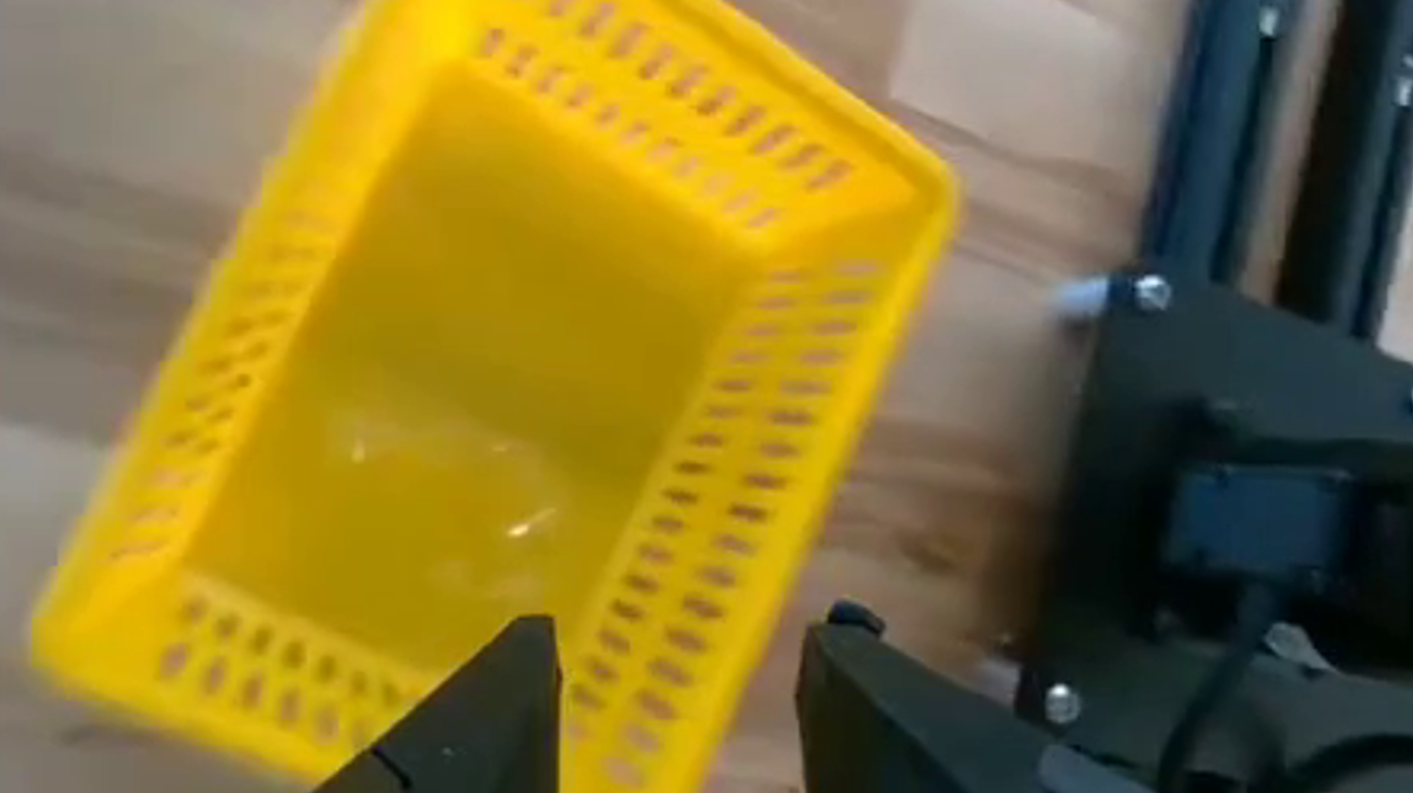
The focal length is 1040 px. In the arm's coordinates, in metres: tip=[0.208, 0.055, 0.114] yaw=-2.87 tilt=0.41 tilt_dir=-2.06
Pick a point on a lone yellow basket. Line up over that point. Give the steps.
Lone yellow basket: pixel (503, 510)
Spot straight below the gripper: (467, 524)
Gap right in the image ≈ 0.009 m
Gap up in the image ≈ 0.003 m
Image right, in the arm's axes = (cos(yaw), sin(yaw)) = (cos(-2.87), sin(-2.87)) = (-0.963, -0.268)
Image up, in the arm's axes = (-sin(yaw), cos(yaw)) = (0.268, -0.963)
Move = gap right × image right + gap up × image up = 0.009 × (-0.963, -0.268) + 0.003 × (0.268, -0.963) = (-0.008, -0.005) m
Goal = tip + move = (0.208, 0.055) + (-0.008, -0.005) = (0.200, 0.050) m
Length of the move = √((-0.008)² + (-0.005)²) = 0.009 m
Lined up to begin with (within 0.02 m)? 0.009 < 0.02, so yes
